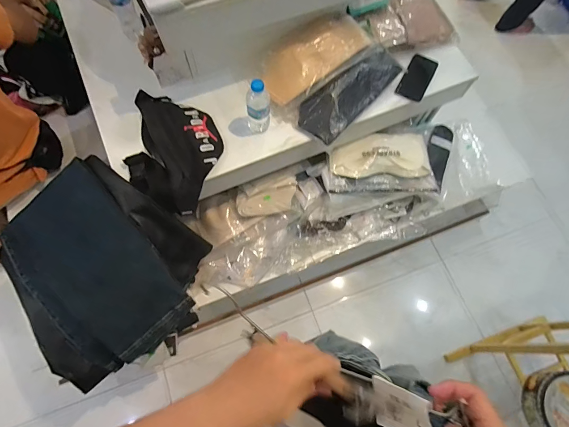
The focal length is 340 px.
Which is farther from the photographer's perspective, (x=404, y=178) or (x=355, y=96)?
(x=404, y=178)

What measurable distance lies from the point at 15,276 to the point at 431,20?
1.308 m

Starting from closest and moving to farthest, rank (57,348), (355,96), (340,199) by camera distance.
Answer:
(57,348)
(355,96)
(340,199)

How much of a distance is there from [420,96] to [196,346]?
114.7 centimetres

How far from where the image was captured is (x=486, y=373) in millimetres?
1298

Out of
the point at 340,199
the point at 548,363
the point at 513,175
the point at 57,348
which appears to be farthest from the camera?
the point at 513,175

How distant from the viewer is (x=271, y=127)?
0.946 meters

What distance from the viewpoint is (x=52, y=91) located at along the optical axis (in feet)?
3.976

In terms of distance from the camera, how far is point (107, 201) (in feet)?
2.765

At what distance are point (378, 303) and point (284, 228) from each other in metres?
0.584

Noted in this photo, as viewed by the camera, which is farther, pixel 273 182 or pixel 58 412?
pixel 58 412

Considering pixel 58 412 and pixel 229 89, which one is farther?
pixel 58 412

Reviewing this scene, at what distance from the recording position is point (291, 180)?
3.591 ft

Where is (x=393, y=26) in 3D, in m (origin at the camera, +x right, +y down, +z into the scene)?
(0.314, -0.540, 0.994)

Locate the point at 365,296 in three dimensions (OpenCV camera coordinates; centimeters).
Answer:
(32.9, 33.8, 140.6)

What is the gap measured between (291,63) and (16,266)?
2.830 ft

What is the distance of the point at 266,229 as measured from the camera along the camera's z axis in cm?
109.4

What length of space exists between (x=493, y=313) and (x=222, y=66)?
132.0cm

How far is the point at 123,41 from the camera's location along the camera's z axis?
976 millimetres

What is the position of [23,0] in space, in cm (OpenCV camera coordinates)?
(-87.7, -71.5, 115.6)

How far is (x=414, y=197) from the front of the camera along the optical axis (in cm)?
115.0

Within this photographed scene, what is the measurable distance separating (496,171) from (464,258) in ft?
1.270

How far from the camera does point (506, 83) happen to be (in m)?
1.749
